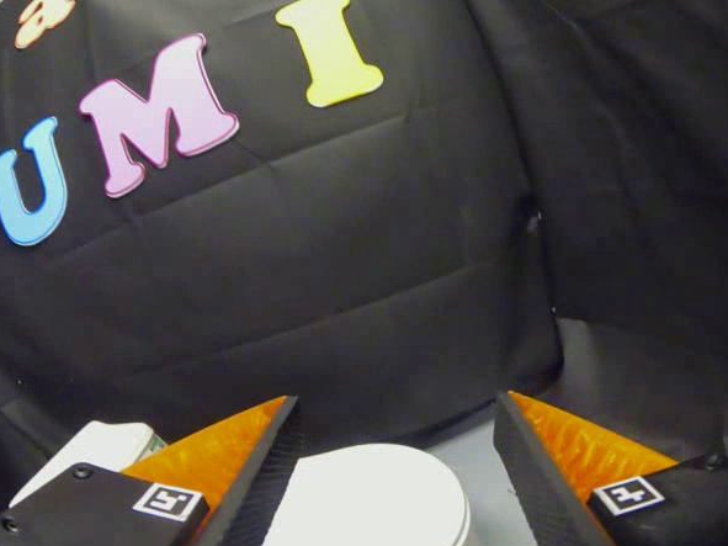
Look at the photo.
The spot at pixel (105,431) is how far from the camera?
65.2 centimetres.

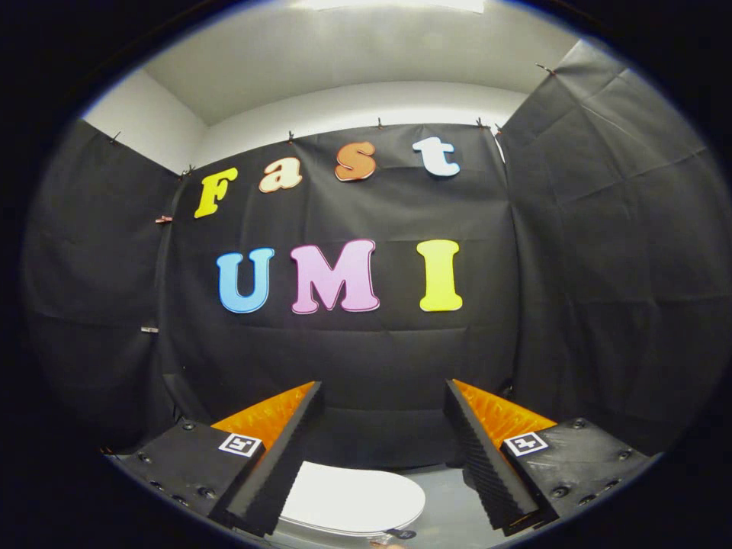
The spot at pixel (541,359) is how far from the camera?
66.2 centimetres.

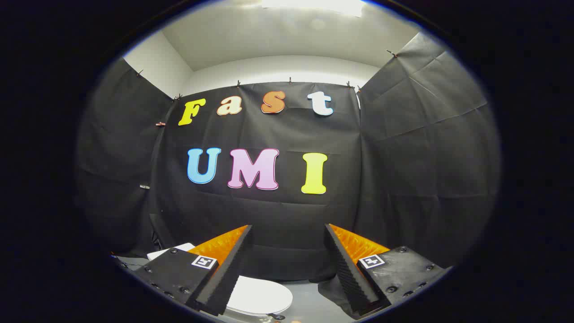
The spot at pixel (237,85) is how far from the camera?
113.7 centimetres.

